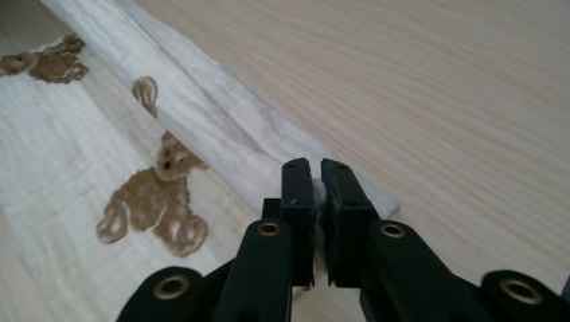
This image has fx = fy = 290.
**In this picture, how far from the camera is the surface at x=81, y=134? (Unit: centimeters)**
Looks like 20.3 centimeters.

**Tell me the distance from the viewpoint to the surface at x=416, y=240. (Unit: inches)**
It's about 2.6 inches away.

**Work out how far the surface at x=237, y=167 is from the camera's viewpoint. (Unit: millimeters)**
That's 128 millimeters.

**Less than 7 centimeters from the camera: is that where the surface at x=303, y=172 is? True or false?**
false

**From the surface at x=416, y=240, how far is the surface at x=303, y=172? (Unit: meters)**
Estimated: 0.039 meters.

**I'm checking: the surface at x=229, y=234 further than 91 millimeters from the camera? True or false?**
true

